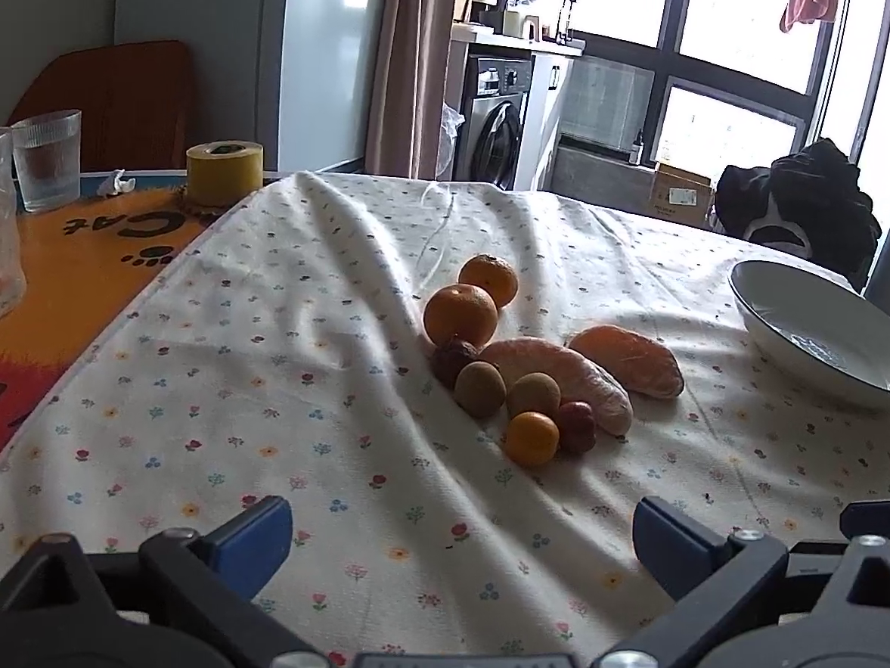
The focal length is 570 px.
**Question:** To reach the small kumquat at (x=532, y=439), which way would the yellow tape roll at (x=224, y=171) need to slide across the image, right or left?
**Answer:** right

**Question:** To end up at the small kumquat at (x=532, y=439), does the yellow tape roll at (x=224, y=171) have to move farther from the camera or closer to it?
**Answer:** closer

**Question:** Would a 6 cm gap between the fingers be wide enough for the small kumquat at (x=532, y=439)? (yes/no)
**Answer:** Yes.

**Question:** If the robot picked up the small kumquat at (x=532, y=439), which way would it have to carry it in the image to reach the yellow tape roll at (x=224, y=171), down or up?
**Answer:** up

